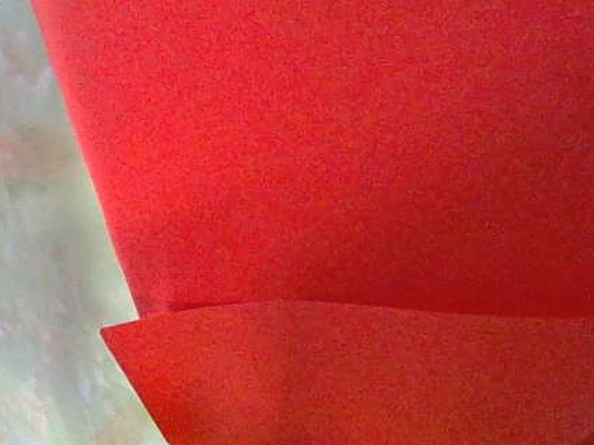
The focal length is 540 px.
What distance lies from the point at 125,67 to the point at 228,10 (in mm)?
27

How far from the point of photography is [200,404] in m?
0.099

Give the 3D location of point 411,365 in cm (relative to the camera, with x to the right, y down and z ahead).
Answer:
(1.4, 1.8, 6.6)

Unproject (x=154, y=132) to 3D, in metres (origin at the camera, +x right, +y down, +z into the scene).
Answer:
(-0.024, -0.015, 0.091)

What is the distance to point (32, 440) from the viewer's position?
22.2 centimetres

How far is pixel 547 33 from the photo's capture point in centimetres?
4.7

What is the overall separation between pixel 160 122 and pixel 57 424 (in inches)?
5.86

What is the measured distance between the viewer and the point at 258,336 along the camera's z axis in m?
0.083

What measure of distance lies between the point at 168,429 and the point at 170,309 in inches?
1.07

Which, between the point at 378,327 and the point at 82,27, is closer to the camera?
the point at 378,327

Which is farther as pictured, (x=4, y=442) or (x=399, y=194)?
(x=4, y=442)

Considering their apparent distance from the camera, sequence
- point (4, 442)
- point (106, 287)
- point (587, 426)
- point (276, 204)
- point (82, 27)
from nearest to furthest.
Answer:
1. point (587, 426)
2. point (276, 204)
3. point (82, 27)
4. point (106, 287)
5. point (4, 442)

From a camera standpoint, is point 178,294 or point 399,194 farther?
point 178,294

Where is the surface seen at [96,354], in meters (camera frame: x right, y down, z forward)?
(-0.055, 0.036, 0.142)

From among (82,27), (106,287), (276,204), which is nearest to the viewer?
(276,204)

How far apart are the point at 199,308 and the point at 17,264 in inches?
4.17

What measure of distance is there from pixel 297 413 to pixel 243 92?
0.048 m

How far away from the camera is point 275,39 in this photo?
68 millimetres

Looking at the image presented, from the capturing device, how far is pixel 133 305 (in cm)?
11.8

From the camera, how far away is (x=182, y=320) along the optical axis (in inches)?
3.78

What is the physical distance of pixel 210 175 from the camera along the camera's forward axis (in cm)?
8.4

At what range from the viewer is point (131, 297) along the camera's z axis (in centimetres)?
11.8

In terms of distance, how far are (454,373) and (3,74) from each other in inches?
5.15
